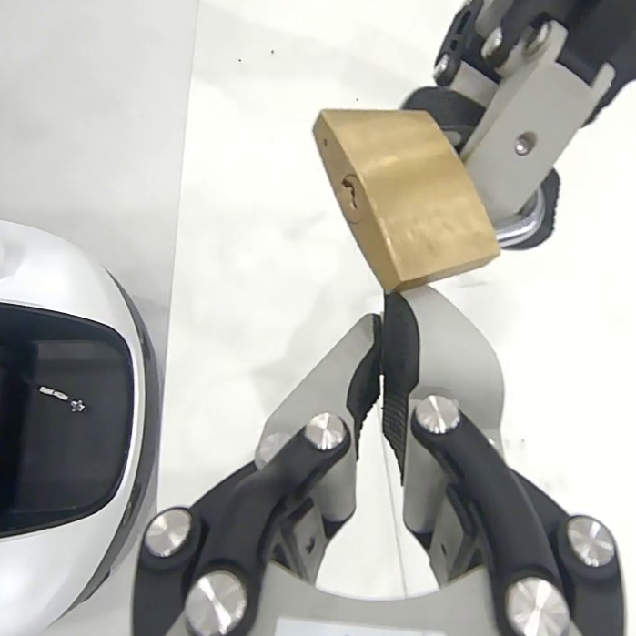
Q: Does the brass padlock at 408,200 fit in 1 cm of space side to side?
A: No.
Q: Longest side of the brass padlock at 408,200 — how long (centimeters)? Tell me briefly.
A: 4.7 cm or so.
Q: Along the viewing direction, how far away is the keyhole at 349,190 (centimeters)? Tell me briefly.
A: Roughly 11.1 cm from the viewpoint.
